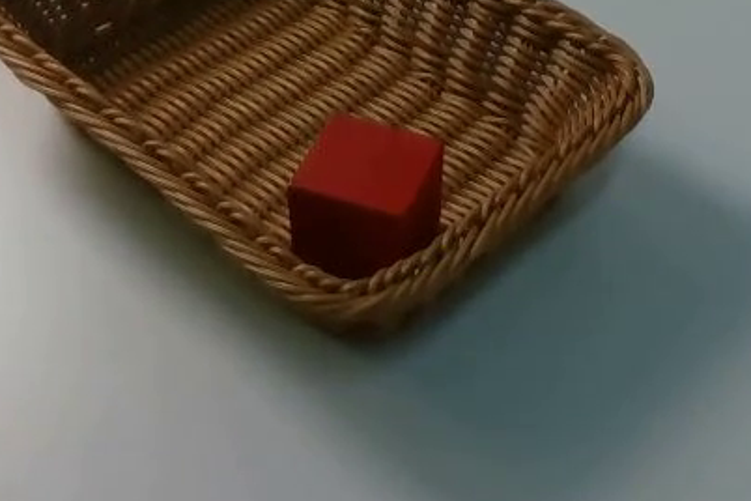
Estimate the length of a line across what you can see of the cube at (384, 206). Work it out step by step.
Real span: about 6.4 cm
Opposite edges: (291, 183), (440, 220)
Span in pixels = sqrt((440 - 291)^2 + (220 - 183)^2) = 154 px
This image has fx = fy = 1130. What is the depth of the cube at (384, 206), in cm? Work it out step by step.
Distance = focal length * real span / span in pixels = 1130 * 6.4 / 154 = 47.0 cm
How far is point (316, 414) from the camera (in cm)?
44.7
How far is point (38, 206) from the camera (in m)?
0.522
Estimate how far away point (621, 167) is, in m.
0.544
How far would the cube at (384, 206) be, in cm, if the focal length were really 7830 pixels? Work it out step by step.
Distance = focal length * real span / span in pixels = 7830 * 6.4 / 154 = 325.4 cm
